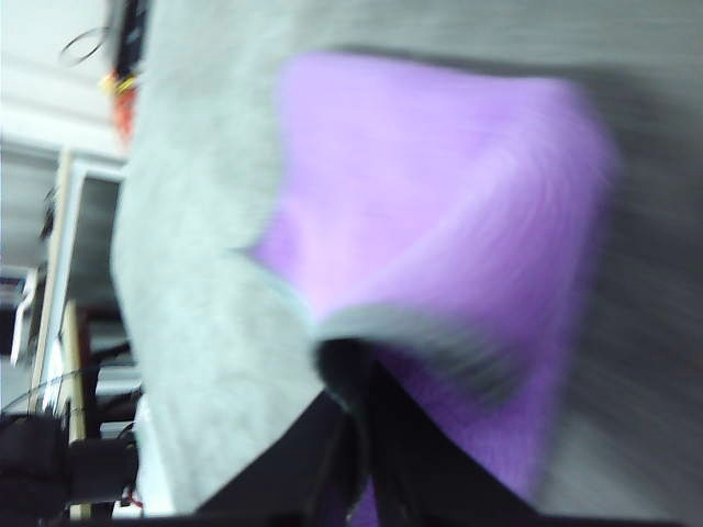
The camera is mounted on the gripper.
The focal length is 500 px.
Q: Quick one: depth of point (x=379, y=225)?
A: 185 millimetres
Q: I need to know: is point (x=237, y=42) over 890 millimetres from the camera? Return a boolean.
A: false
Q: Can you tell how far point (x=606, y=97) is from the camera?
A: 127 millimetres
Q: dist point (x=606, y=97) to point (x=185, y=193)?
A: 394 millimetres
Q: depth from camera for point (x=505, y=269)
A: 136 millimetres
